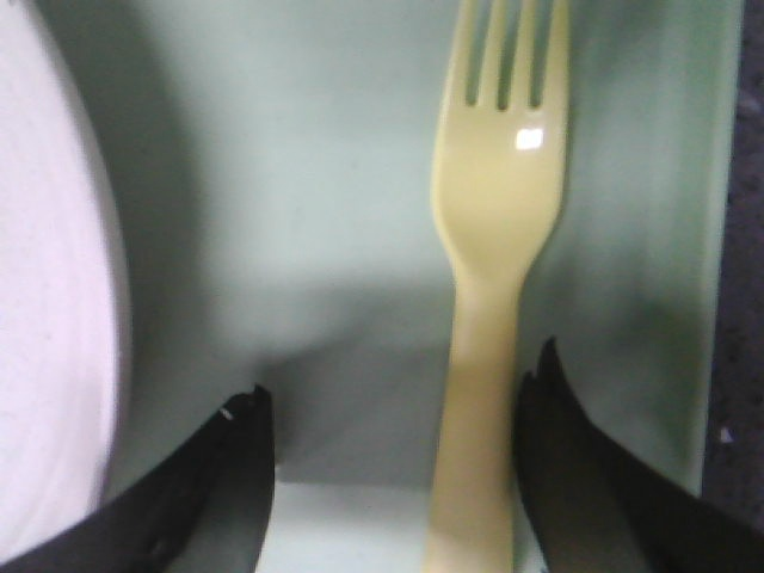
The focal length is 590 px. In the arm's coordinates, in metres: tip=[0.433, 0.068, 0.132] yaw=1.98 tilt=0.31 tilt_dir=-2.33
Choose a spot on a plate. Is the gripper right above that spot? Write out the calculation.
Plate: pixel (62, 297)
Spot straight below the gripper: (400, 413)
Offset right in the image ≈ -0.072 m
Offset up in the image ≈ 0.028 m
Image right, in the arm's axes = (cos(yaw), sin(yaw)) = (cos(1.98), sin(1.98)) = (-0.398, 0.917)
Image up, in the arm's axes = (-sin(yaw), cos(yaw)) = (-0.917, -0.398)
Move = offset right * image right + offset up * image up = -0.072 * (-0.398, 0.917) + 0.028 * (-0.917, -0.398) = (0.003, -0.077) m
Goal = tip + move = (0.433, 0.068) + (0.003, -0.077) = (0.436, -0.009) m
Length of the move = sqrt(0.003^2 + (-0.077)^2) = 0.077 m
Lined up (within 0.02 m)? 0.077 >= 0.02, so no
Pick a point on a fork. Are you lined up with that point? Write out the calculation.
Fork: pixel (499, 146)
Spot straight below the gripper: (400, 413)
Offset right in the image ≈ 0.022 m
Offset up in the image ≈ 0.057 m
Image right, in the arm's axes = (cos(yaw), sin(yaw)) = (cos(1.98), sin(1.98)) = (-0.398, 0.917)
Image up, in the arm's axes = (-sin(yaw), cos(yaw)) = (-0.917, -0.398)
Move = offset right * image right + offset up * image up = 0.022 * (-0.398, 0.917) + 0.057 * (-0.917, -0.398) = (-0.061, -0.003) m
Goal = tip + move = (0.433, 0.068) + (-0.061, -0.003) = (0.372, 0.065) m
Length of the move = sqrt((-0.061)^2 + (-0.003)^2) = 0.061 m
Lined up (within 0.02 m)? 0.061 >= 0.02, so no
